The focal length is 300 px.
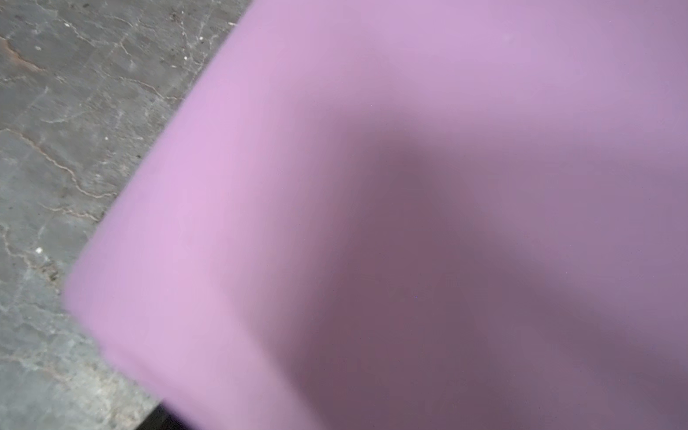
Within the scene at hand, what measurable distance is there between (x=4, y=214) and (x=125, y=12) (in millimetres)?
115

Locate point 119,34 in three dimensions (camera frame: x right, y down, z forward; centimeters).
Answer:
(-11.9, -9.0, 14.5)

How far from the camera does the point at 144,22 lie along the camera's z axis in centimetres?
15.0

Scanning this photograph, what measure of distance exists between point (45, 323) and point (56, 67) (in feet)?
0.388

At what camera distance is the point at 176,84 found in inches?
5.45

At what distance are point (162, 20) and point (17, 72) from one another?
0.074 metres

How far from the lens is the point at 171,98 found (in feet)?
0.443

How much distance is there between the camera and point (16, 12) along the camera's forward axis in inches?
5.62

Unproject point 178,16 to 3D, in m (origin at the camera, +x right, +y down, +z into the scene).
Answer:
(-0.091, -0.102, 0.154)

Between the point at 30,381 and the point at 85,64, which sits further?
the point at 85,64

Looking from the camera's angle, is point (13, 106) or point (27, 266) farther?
point (13, 106)

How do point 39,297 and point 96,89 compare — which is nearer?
point 39,297

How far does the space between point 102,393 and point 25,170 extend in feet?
0.312

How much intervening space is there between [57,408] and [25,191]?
0.271ft

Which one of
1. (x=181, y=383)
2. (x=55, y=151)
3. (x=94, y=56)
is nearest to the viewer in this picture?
(x=181, y=383)

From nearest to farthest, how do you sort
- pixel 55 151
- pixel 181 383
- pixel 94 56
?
pixel 181 383 < pixel 55 151 < pixel 94 56

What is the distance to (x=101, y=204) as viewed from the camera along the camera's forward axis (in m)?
0.114

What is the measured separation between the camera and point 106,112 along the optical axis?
12.9cm

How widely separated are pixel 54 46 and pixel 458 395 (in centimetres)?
23.2

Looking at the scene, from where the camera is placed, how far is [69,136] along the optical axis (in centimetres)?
12.2

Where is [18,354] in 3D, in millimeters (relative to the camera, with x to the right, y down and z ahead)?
(-113, 46, 92)

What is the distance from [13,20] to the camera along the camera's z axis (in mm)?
141

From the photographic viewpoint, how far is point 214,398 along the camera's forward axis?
8.8 centimetres
